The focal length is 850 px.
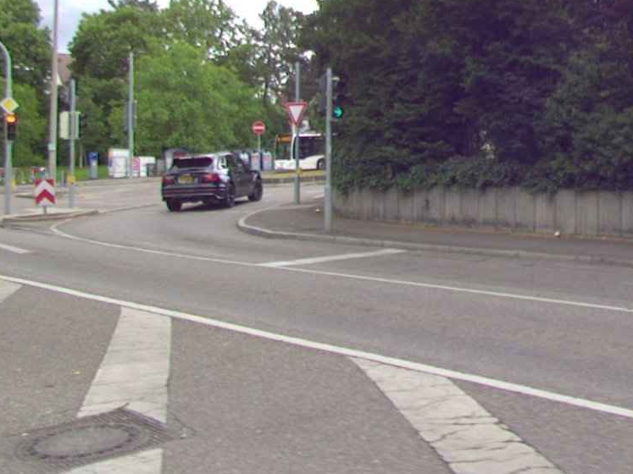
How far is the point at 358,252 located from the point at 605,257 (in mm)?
4522

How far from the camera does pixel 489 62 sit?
53.3 ft

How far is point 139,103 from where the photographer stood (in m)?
66.5

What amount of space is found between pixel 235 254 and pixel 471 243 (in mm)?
4029

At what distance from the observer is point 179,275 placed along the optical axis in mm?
12045

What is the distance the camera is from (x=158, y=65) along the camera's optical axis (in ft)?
221

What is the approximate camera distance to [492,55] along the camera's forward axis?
674 inches

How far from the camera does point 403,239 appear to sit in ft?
50.9

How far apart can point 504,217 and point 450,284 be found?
22.9 feet

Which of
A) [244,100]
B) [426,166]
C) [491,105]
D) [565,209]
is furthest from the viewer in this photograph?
[244,100]

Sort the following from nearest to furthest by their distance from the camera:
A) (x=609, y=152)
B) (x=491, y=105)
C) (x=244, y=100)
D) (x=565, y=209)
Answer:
(x=609, y=152) < (x=565, y=209) < (x=491, y=105) < (x=244, y=100)

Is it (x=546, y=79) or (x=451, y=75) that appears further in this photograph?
(x=451, y=75)

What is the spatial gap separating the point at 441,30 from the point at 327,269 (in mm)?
6683

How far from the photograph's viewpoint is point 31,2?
262 feet

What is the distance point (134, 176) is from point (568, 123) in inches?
2077

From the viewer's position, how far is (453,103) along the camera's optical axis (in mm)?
18503

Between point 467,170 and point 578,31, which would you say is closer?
point 578,31

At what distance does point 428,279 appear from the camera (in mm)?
10674

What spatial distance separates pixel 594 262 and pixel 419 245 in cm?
371

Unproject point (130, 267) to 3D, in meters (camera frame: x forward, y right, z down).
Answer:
(13.09, -2.60, 0.41)

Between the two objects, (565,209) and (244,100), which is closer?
(565,209)

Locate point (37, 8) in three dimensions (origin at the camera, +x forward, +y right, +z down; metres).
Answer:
(80.14, -24.38, -20.06)

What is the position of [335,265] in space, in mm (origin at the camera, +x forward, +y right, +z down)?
(12778, 320, 407)
